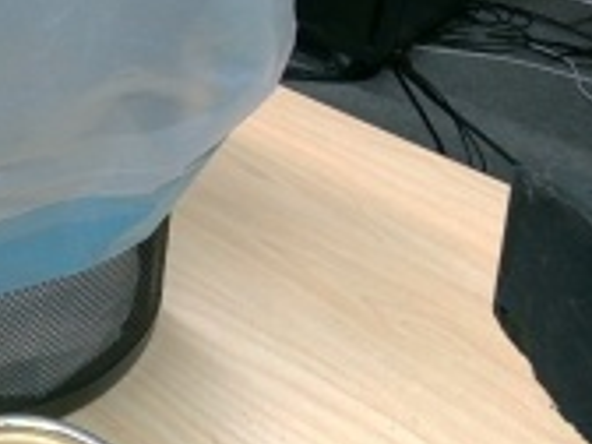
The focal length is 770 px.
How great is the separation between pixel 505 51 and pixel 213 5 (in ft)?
7.031

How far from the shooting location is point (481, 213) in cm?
54.4

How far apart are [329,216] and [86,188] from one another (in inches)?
11.55

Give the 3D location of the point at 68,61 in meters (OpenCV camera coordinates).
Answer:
(-0.063, -0.045, 0.205)

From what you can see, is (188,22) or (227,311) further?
(227,311)

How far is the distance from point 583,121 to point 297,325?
171.5cm

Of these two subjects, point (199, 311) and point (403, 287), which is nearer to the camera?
point (199, 311)

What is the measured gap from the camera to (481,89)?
6.726 feet

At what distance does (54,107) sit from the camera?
0.693 feet

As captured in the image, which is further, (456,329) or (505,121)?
(505,121)

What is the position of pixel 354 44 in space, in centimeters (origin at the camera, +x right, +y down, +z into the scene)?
(13.7, -43.5, 189.0)

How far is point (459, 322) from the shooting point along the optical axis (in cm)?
45.8

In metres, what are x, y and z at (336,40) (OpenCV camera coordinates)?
(0.096, -0.449, 1.907)

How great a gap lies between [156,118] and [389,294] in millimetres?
264

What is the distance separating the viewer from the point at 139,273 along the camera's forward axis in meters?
0.358

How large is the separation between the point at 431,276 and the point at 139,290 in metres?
0.195

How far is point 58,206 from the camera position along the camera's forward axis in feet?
0.770

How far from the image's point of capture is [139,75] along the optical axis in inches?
8.61

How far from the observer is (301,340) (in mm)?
428

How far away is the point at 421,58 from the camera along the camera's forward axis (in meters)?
2.160

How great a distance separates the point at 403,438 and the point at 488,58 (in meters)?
1.951

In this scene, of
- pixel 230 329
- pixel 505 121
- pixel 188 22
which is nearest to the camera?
pixel 188 22

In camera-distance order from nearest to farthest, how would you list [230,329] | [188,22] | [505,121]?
[188,22]
[230,329]
[505,121]
